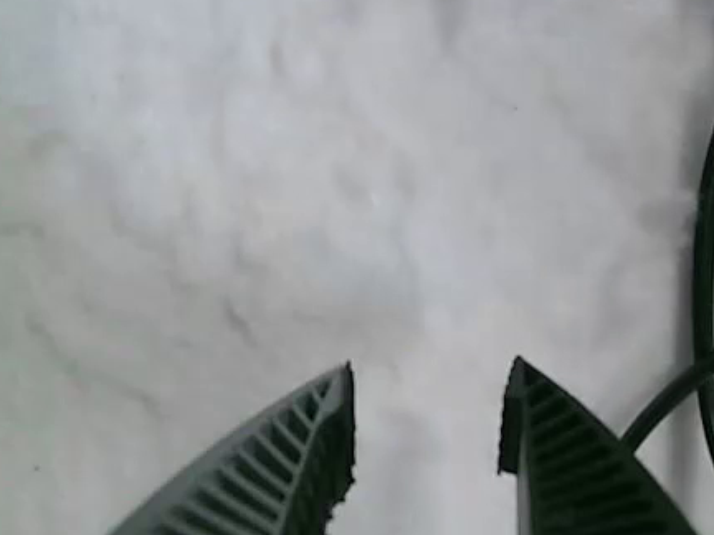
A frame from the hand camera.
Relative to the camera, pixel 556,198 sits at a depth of 14.9 centimetres.
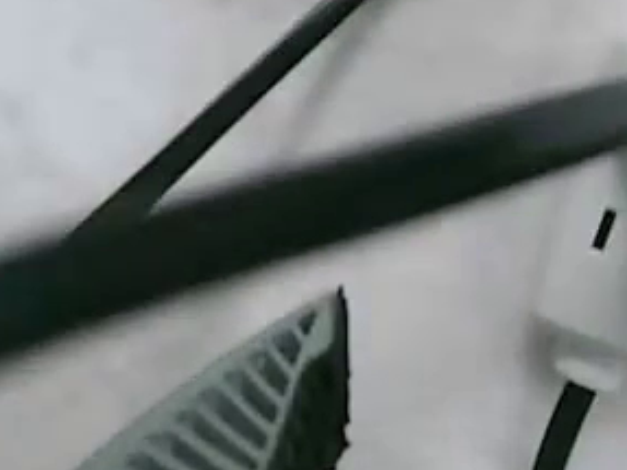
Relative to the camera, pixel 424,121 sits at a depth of 17.6 centimetres.
